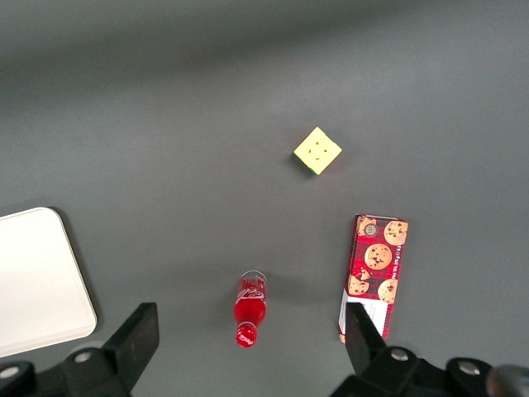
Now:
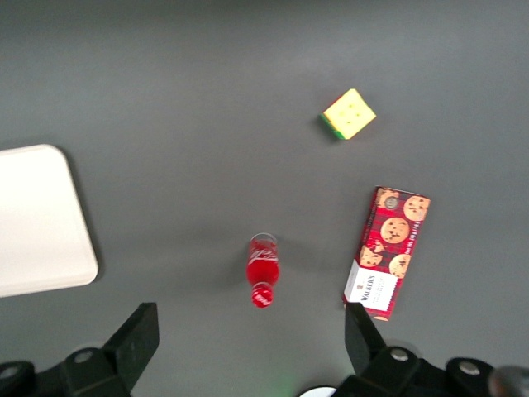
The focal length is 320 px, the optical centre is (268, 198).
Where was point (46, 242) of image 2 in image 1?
[46, 299]
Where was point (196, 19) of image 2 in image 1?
[169, 80]
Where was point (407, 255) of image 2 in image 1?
[393, 279]
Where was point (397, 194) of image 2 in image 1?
[375, 221]
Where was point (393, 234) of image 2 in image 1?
[376, 260]
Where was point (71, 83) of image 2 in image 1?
[61, 149]
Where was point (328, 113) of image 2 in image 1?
[298, 152]
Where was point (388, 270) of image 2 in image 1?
[377, 297]
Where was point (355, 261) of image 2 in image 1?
[344, 291]
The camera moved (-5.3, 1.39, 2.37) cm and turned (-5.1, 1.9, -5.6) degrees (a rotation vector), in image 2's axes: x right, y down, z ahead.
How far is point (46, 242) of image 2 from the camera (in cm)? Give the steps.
Same point in image 1: (46, 299)
Lens distortion: small
Corrected for the turn = (46, 299) rotated by (5.1, -1.9, 5.6) degrees = (27, 248)
Parallax in x = 27 - 46 = -19 px
Pixels from centre = 27 - 268 = -241 px
Depth = (focal length * move right - pixels from centre * move ahead) / parallax = (320 * (-5.3) - (-241) * 2.37) / (-19) = (-1696 - (-571.17)) / (-19) = -1124.83 / (-19) = 59.2 cm
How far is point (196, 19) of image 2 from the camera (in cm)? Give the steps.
Same point in image 1: (169, 80)
Lens distortion: small
Corrected for the turn = (169, 80) rotated by (5.1, -1.9, 5.6) degrees = (167, 35)
Parallax in x = 167 - 196 = -29 px
Pixels from centre = 167 - 268 = -101 px
Depth = (focal length * move right - pixels from centre * move ahead) / parallax = (320 * (-5.3) - (-101) * 2.37) / (-29) = (-1696 - (-239.37)) / (-29) = -1456.63 / (-29) = 50.2 cm
